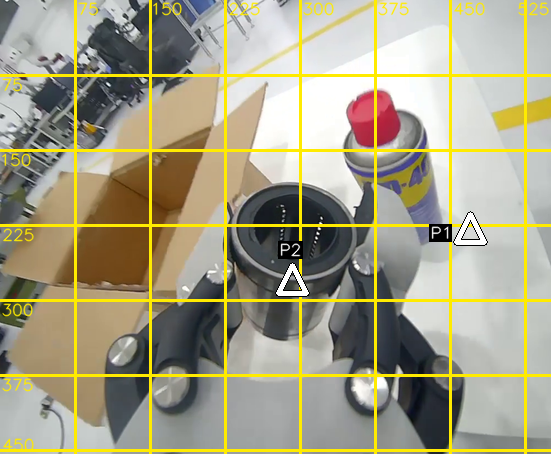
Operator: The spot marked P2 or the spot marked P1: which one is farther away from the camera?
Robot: The spot marked P1
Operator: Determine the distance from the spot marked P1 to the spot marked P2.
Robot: 11.2 inches
